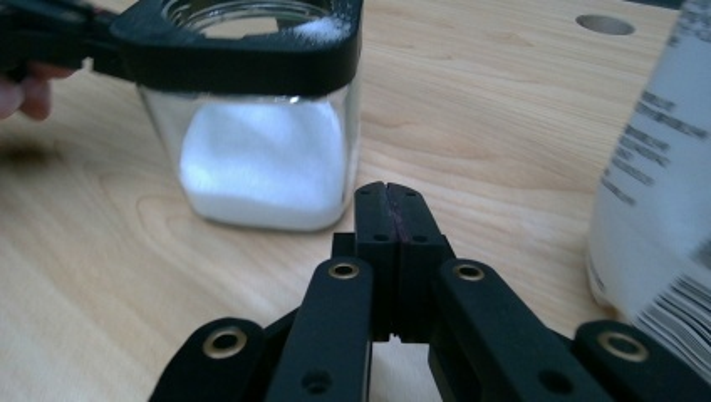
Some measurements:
Of pixel x=89, y=270 and pixel x=664, y=213, the one with the larger depth is pixel x=89, y=270.
Between pixel x=406, y=357 and pixel x=643, y=153, the one that comes first in depth is pixel x=643, y=153.
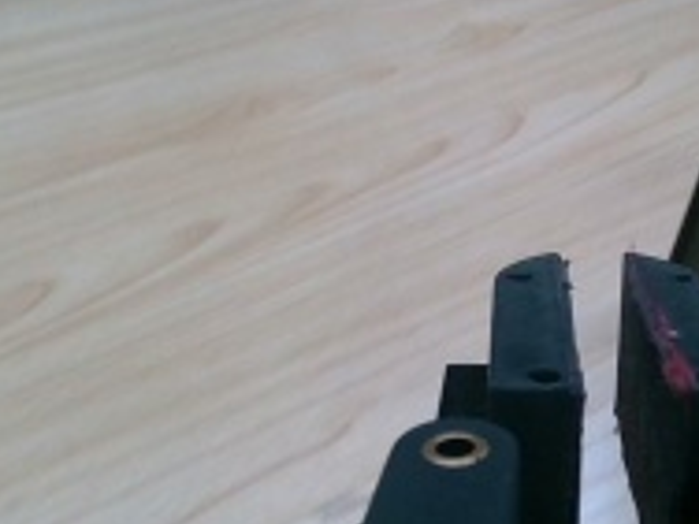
Of pixel x=68, y=325 and pixel x=13, y=503, the one with the larger depth is pixel x=68, y=325.
Between pixel x=429, y=65 and pixel x=433, y=358, the one that comes first in depth is pixel x=433, y=358.
